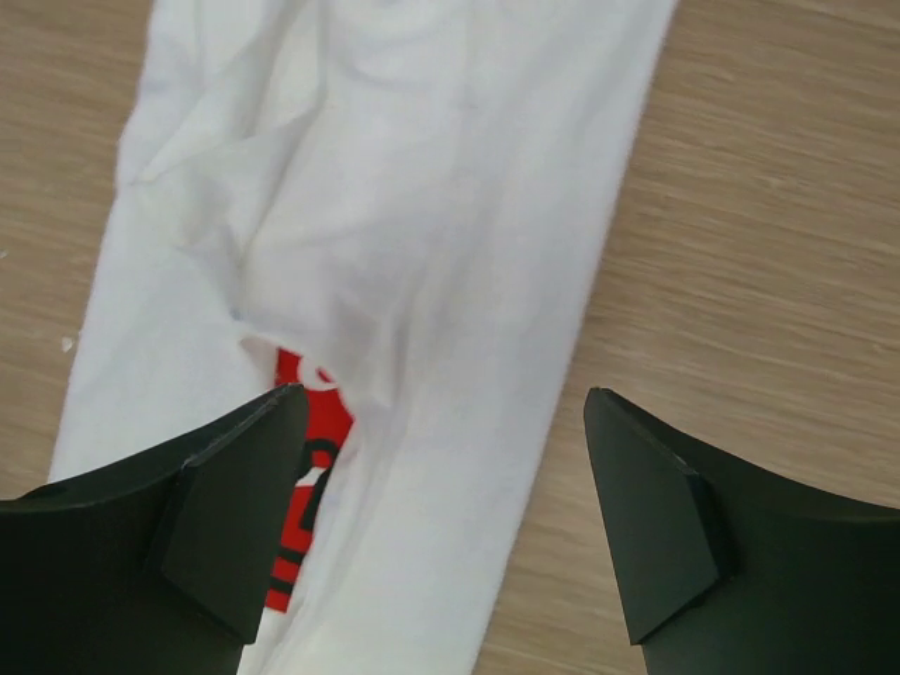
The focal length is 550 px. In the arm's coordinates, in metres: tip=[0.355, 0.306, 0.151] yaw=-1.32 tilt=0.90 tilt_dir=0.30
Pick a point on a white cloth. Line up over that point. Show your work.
White cloth: pixel (370, 186)
Going straight down, the gripper lands at: (461, 378)
Offset right in the image ≈ -0.047 m
Offset up in the image ≈ 0.099 m
Image right, in the arm's axes = (cos(yaw), sin(yaw)) = (cos(-1.32), sin(-1.32)) = (0.248, -0.969)
Image up, in the arm's axes = (-sin(yaw), cos(yaw)) = (0.969, 0.248)
Move = offset right × image right + offset up × image up = -0.047 × (0.248, -0.969) + 0.099 × (0.969, 0.248) = (0.084, 0.070) m
New position = tip + move = (0.355, 0.306) + (0.084, 0.070) = (0.439, 0.376) m
Length of the move = √(0.084² + 0.070²) = 0.109 m
Lined up before the move (within 0.02 m)? 0.109 ≥ 0.02, so no
